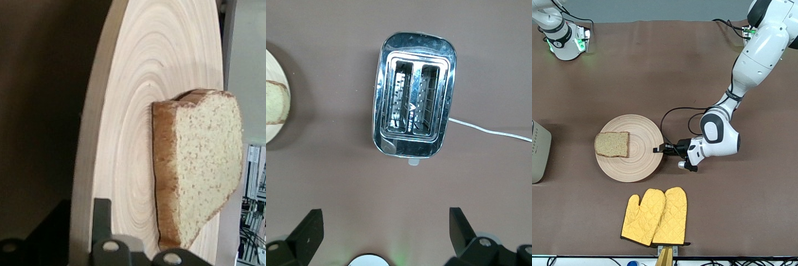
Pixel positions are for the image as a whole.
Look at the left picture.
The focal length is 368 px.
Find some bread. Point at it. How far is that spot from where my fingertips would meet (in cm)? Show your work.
Where the fingertips would meet: at (80, 233), depth ~ 16.4 cm
Bread: at (207, 158), depth ~ 25.8 cm
Ahead = object depth - fingertip depth = 25.8 - 16.4 = 9.4 cm
Right of the fingertips ~ 8.3 cm
Down from the fingertips ~ -1.7 cm
Total distance = sqrt(ahead**2 + right**2 + down**2) = sqrt(9.4**2 + 8.3**2 + (-1.7)**2) = 12.7 cm
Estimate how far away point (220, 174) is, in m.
0.279
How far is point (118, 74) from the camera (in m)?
0.174
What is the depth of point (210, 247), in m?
0.318
